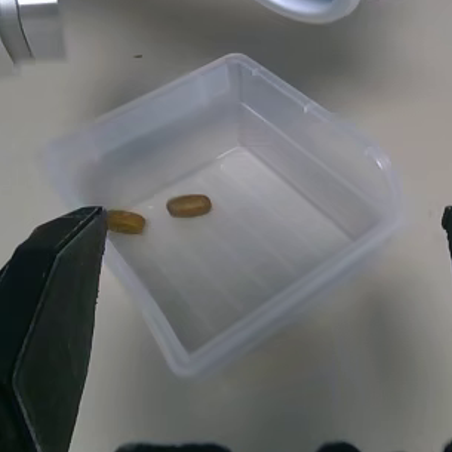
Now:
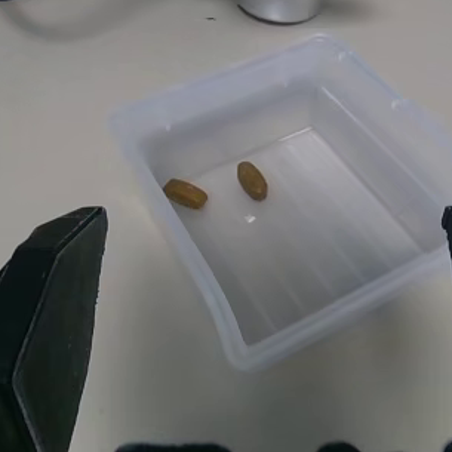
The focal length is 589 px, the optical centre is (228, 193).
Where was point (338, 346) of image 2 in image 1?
[279, 341]
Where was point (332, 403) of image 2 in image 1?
[278, 396]
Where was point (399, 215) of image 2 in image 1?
[327, 213]
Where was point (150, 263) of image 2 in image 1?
hidden
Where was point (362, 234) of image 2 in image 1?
[294, 236]
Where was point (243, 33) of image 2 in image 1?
[170, 67]
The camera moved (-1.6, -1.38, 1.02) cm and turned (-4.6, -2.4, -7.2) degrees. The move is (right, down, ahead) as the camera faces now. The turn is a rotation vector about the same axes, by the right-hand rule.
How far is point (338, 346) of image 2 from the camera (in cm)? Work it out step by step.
Same point in image 1: (279, 341)
Lens distortion: small
Without the rotation = (279, 341) rotated by (4.6, 2.4, 7.2) degrees = (287, 299)
Shift in x = 287 - 338 = -51 px
Pixels from centre = 287 - 228 = 59 px
Depth = (focal length * move right - pixels from centre * move ahead) / shift = (589 * (-1.6) - 59 * 1.02) / (-51) = (-942.4 - 60.18) / (-51) = -1002.58 / (-51) = 19.7 cm
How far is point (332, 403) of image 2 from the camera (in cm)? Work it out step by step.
Same point in image 1: (278, 396)
Lens distortion: small
Without the rotation = (278, 396) rotated by (4.6, 2.4, 7.2) degrees = (279, 351)
Shift in x = 279 - 332 = -53 px
Pixels from centre = 279 - 228 = 51 px
Depth = (focal length * move right - pixels from centre * move ahead) / shift = (589 * (-1.6) - 51 * 1.02) / (-53) = (-942.4 - 52.02) / (-53) = -994.42 / (-53) = 18.8 cm
